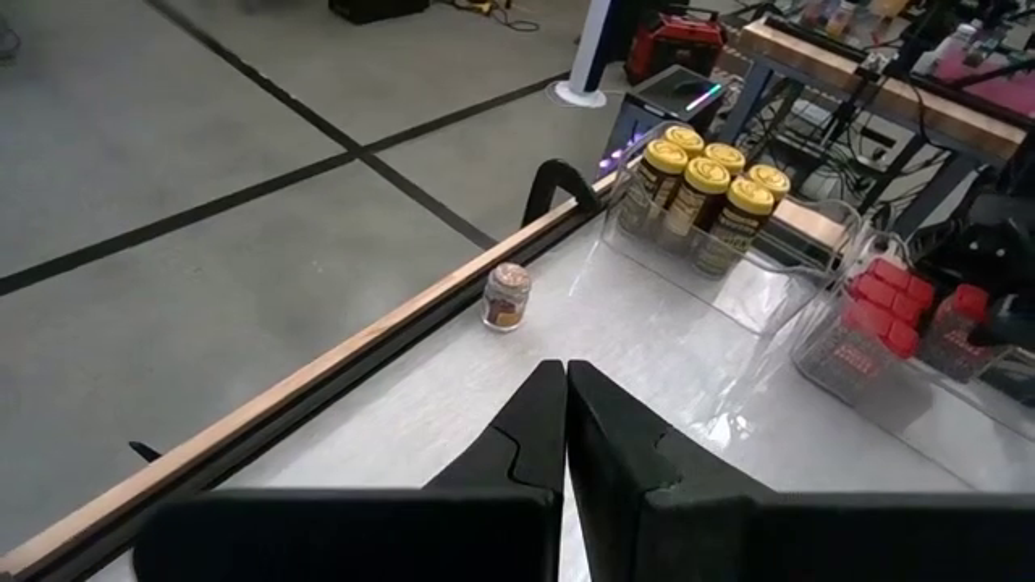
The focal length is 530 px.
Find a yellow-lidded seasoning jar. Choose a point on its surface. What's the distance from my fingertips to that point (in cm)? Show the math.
Where the fingertips would meet: pixel (569, 386), depth ≈ 11.0 cm
Yellow-lidded seasoning jar: pixel (746, 212), depth ≈ 56.0 cm
Forward = object depth - fingertip depth = 56.0 - 11.0 = 45.0 cm
Right of the fingertips ≈ 23.2 cm
Down from the fingertips ≈ -10.8 cm
Straight-line distance = sqrt(forward^2 + right^2 + down^2) = sqrt(45.0^2 + 23.2^2 + (-10.8)^2) = 51.8 cm
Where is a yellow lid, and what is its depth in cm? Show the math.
Location: (705, 175)
Opposite edges: (687, 166), (728, 186)
Size in the image = sqrt((728 - 687)^2 + (186 - 166)^2) = 46 px
True size ≈ 4.8 cm
Distance = focal length * true size / size in the image = 530 * 4.8 / 46 = 55.3 cm
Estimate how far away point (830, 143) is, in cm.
246.7
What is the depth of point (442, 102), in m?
2.633
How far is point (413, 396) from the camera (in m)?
0.437
